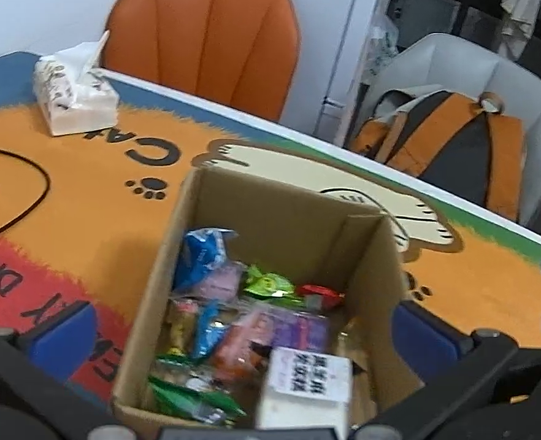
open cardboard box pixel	(x=270, y=211)
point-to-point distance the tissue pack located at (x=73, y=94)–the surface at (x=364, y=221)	0.369 meters
